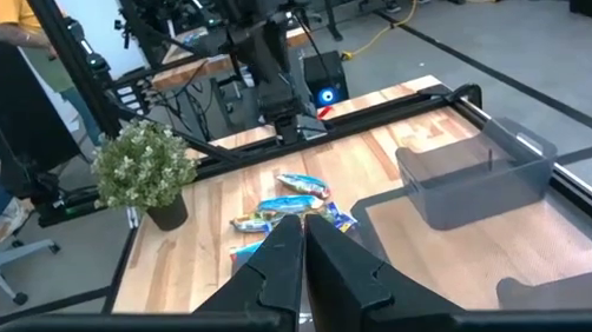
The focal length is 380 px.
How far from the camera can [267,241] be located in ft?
0.28

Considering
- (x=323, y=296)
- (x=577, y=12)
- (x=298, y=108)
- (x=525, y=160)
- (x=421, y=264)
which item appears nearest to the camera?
(x=323, y=296)

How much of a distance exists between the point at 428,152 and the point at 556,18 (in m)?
3.50

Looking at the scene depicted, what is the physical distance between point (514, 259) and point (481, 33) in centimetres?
345.8

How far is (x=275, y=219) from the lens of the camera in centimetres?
67.1

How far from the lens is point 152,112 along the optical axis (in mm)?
1927

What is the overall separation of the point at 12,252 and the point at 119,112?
1.99 m

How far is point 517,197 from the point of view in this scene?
22.43 inches

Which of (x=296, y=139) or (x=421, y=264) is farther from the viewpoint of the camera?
(x=296, y=139)

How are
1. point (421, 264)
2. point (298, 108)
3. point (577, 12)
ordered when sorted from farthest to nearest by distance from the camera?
point (577, 12), point (298, 108), point (421, 264)

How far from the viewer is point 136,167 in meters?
0.64

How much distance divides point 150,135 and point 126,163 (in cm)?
6.8

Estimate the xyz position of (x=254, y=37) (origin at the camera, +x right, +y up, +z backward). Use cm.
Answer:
(-6.1, 18.7, -55.4)

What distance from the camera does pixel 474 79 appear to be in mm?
2770

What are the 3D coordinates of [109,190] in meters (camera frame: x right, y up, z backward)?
(-0.326, -0.042, -0.648)

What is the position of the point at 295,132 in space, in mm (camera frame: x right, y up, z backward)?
(-3, 76, -879)

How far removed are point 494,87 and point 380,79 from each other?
87.6cm

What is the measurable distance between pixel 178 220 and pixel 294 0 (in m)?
0.46

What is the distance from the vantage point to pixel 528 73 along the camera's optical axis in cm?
264.7

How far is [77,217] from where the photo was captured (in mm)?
893

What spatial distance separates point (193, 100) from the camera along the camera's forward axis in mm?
1933

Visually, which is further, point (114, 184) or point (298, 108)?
point (298, 108)

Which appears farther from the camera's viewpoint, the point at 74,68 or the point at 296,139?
the point at 296,139
